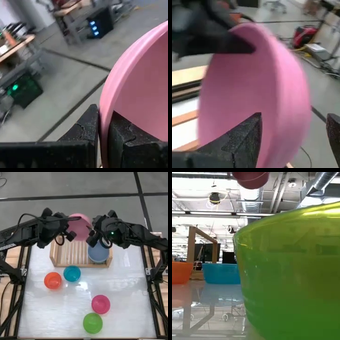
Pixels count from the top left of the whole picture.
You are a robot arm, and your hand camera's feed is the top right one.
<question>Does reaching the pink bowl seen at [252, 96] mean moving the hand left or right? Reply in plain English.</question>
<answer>Easy: left.</answer>
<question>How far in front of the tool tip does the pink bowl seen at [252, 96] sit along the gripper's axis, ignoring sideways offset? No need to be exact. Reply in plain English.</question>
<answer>Close to 10 centimetres.</answer>
